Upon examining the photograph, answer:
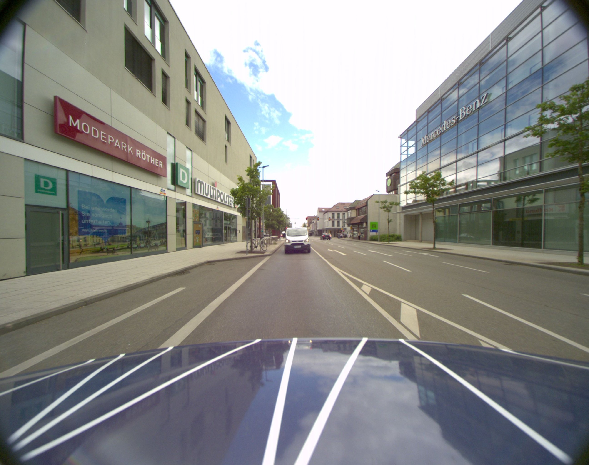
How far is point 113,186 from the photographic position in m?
9.55

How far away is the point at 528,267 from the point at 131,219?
19.7 meters

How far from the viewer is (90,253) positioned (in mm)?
8446

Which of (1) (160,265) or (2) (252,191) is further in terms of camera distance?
(2) (252,191)

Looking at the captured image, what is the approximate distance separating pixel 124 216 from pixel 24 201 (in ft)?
12.1

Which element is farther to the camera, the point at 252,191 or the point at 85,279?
the point at 252,191

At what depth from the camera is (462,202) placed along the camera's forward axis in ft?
67.7

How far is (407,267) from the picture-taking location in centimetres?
953

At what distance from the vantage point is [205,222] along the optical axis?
66.9 ft

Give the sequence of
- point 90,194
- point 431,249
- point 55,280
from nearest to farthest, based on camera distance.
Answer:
point 55,280 < point 90,194 < point 431,249

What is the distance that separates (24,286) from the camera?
5.93 m

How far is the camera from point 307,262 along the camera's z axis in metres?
10.9

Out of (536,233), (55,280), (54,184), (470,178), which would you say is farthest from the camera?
(470,178)

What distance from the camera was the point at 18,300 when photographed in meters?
4.89

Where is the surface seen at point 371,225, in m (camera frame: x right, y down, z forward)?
(14.65, -1.86, 39.88)

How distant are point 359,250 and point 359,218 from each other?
25.6 m

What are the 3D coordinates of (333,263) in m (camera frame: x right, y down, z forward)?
(1.90, 1.43, 10.41)

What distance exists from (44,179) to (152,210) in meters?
5.12

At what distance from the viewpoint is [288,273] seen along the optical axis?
845 centimetres

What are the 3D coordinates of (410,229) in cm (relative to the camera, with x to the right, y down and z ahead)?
(1778, -86, 3201)

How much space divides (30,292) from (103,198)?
491 centimetres

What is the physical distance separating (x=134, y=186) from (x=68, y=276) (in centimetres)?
530
